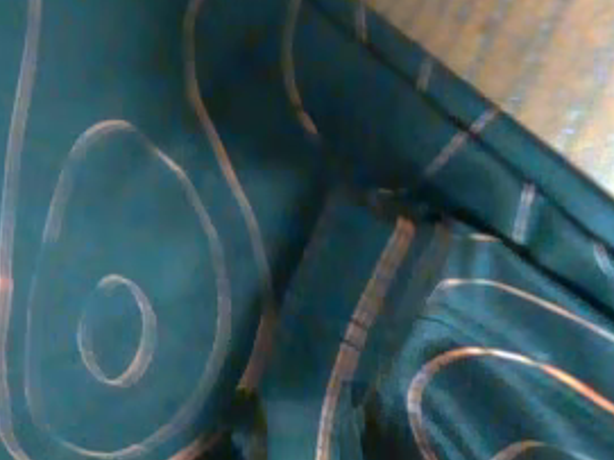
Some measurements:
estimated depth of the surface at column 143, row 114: 14.6 centimeters
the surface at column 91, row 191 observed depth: 15.4 centimeters
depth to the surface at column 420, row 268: 13.7 centimeters
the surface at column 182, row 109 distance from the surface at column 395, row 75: 4.3 centimeters
